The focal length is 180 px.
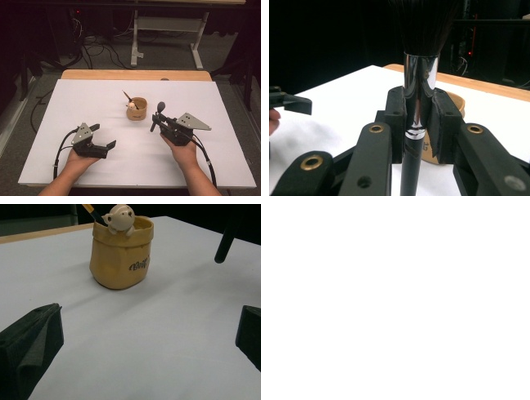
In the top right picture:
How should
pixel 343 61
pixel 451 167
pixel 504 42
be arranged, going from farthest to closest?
pixel 504 42 → pixel 343 61 → pixel 451 167

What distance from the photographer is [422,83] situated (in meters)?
0.09

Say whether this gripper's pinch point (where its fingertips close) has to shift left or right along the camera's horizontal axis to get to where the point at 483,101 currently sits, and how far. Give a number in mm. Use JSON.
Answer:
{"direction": "right", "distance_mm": 160}

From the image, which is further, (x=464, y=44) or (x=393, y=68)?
(x=464, y=44)

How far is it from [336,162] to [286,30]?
3.709ft

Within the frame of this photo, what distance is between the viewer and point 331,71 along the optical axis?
1212 millimetres

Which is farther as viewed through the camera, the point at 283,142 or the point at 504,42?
the point at 504,42

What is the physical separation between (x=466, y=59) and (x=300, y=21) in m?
1.53

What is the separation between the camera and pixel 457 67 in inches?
73.14

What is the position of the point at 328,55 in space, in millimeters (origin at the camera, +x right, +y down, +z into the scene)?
(-471, -283, 1174)

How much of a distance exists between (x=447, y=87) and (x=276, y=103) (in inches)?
13.56

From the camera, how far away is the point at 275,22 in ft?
2.98

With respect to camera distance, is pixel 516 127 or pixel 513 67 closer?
pixel 516 127

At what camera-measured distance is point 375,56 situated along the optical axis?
149.0 cm

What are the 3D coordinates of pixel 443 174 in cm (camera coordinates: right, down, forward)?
(5.5, 9.5, 22.0)

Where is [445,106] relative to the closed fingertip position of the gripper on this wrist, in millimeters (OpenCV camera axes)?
(12, -2, -28)

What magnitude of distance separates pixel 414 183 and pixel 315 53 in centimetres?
116.8

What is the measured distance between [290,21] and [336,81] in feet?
2.27

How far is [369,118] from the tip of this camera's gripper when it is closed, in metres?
0.24

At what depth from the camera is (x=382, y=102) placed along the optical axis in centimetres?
39.9

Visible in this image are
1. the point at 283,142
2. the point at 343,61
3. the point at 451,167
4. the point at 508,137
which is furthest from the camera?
the point at 343,61

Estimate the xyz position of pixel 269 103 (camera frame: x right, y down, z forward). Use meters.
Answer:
(-0.179, 0.007, 0.245)

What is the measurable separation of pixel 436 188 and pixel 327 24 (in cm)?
120.0

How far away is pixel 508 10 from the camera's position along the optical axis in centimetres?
134.8

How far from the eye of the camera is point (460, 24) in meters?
1.10

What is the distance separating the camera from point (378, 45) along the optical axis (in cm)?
146.5

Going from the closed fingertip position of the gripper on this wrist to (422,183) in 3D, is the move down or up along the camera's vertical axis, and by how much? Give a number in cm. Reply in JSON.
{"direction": "down", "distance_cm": 9.6}
